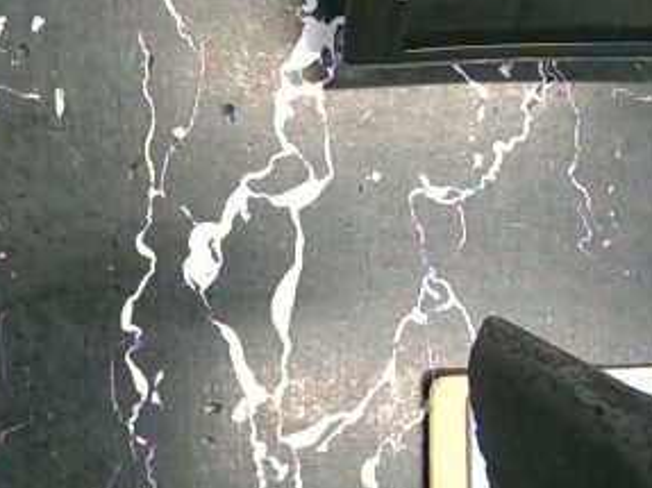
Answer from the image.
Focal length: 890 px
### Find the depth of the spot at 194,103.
265mm

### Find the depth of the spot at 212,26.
264mm

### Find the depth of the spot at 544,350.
127mm

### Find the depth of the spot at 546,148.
283mm

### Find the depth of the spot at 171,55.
263mm

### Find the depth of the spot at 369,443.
282mm

